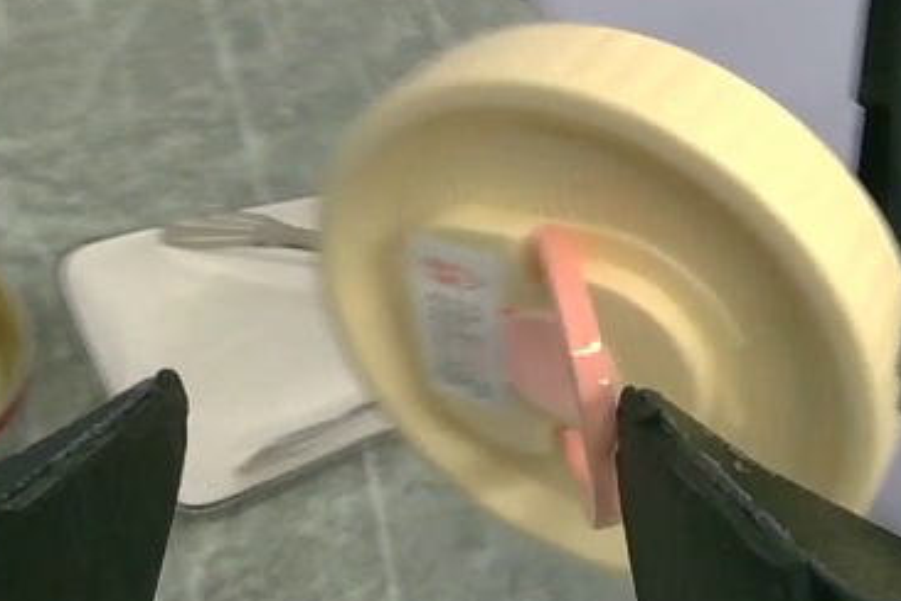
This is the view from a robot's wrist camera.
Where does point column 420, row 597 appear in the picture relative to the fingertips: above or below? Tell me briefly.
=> In the picture, point column 420, row 597 is below the fingertips.
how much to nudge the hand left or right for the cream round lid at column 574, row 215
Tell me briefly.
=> Looks like 2.9 centimeters to the right.
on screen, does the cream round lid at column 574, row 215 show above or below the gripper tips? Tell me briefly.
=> In the picture, the cream round lid at column 574, row 215 is above the gripper tips.
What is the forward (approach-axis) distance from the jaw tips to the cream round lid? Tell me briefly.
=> 3.2 centimeters from the fingertips.
